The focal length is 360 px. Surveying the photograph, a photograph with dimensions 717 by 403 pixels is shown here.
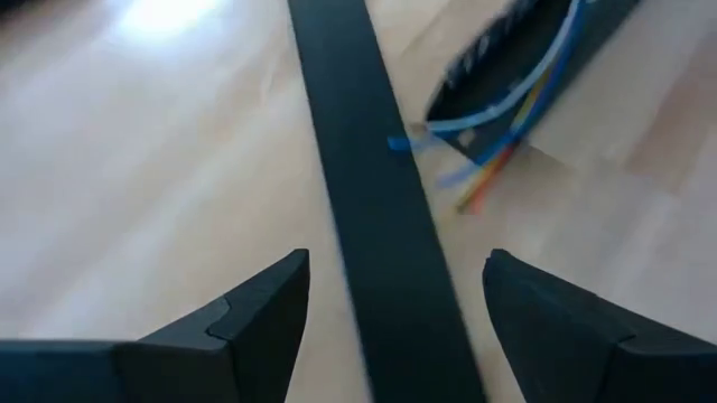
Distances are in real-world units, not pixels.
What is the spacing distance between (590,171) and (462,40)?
0.378 feet

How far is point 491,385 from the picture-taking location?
167mm

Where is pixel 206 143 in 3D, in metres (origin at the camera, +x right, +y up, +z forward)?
(-0.091, 0.036, 0.213)

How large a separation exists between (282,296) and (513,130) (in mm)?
183

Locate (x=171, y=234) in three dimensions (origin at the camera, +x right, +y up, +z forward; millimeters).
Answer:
(-102, -16, 194)

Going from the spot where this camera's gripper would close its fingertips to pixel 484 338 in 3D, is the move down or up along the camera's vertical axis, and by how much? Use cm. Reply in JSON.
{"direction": "down", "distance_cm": 4.5}

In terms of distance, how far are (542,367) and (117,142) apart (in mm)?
241

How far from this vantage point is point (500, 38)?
0.779 feet

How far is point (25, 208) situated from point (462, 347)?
24.5cm

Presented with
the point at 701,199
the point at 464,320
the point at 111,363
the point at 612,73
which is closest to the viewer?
the point at 111,363

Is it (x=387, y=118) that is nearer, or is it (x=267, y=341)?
(x=267, y=341)

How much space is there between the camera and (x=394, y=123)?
0.214 meters

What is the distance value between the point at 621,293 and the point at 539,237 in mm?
47

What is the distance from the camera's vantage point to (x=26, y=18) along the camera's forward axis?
0.250 metres

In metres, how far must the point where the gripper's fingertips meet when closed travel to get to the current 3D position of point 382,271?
0.075

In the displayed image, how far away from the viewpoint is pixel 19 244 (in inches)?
7.60

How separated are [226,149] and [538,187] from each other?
17.9 cm

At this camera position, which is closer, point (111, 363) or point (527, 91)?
point (111, 363)

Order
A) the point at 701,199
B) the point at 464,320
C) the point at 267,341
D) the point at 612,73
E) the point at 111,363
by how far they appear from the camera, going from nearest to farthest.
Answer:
1. the point at 111,363
2. the point at 267,341
3. the point at 464,320
4. the point at 701,199
5. the point at 612,73

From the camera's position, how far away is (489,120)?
0.216m

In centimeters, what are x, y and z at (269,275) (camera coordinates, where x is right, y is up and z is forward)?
(-2.2, -1.7, 8.6)

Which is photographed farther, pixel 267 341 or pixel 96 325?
pixel 96 325

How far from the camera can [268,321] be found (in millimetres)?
73

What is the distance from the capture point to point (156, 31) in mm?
245

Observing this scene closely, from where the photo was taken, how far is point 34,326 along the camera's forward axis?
0.178m

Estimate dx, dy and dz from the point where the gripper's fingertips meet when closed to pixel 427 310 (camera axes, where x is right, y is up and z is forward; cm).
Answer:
(2.2, -3.2, 6.7)

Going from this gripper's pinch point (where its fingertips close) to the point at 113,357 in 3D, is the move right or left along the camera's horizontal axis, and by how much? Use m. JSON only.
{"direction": "left", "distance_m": 0.034}
